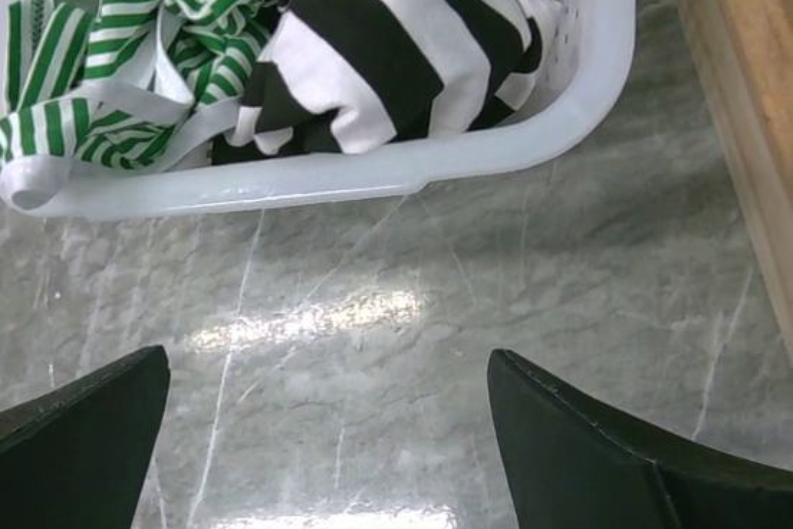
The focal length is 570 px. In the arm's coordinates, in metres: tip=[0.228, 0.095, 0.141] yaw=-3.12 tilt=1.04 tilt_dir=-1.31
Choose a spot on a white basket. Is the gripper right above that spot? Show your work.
White basket: at (448, 167)
Spot straight below the gripper: (444, 361)
Error right in the picture ≈ 0.027 m
Error up in the picture ≈ 0.060 m
Picture right, in the arm's axes = (cos(yaw), sin(yaw)) = (cos(-3.12), sin(-3.12)) = (-1.000, -0.022)
Picture up, in the arm's axes = (-sin(yaw), cos(yaw)) = (0.022, -1.000)
Move = error right × picture right + error up × picture up = 0.027 × (-1.000, -0.022) + 0.060 × (0.022, -1.000) = (-0.026, -0.061) m
New position = tip + move = (0.228, 0.095) + (-0.026, -0.061) = (0.202, 0.034) m
Distance to move = √((-0.026)² + (-0.061)²) = 0.066 m
Lined up (within 0.02 m)? 0.066 ≥ 0.02, so no
